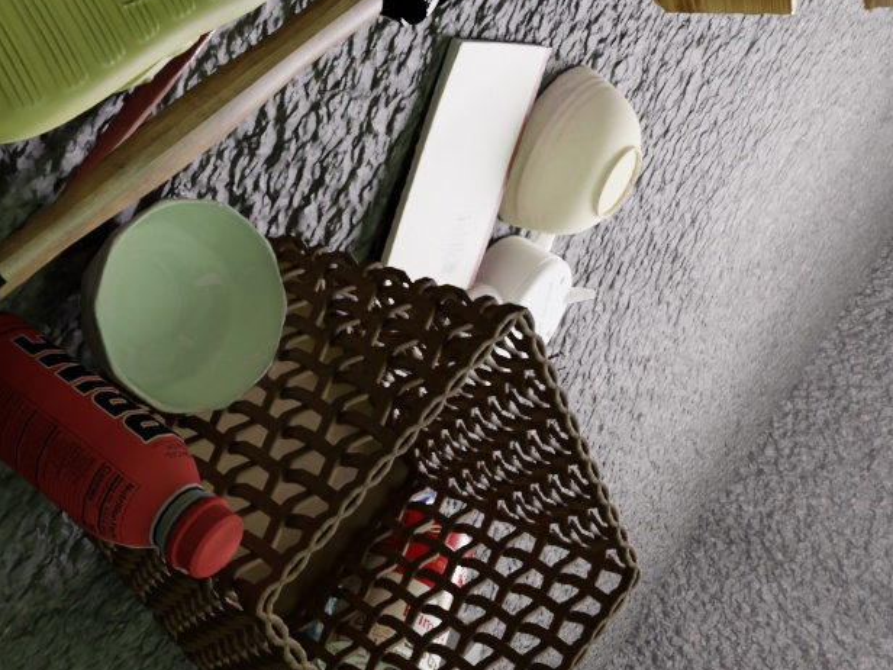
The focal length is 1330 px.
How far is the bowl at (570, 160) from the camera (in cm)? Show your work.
Endpoints: (598, 73), (540, 233)
Actual size ≈ 14.5 cm
Size in the image = √((598 - 540)² + (233 - 73)²) = 170 px
Depth = focal length × actual size / size in the image = 1330 × 14.5 / 170 = 113.4 cm
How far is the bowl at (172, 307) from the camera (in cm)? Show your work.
Endpoints: (184, 198), (184, 415)
Actual size ≈ 12.0 cm
Size in the image = 415 - 198 = 217 px
Depth = focal length × actual size / size in the image = 1330 × 12.0 / 217 = 73.5 cm
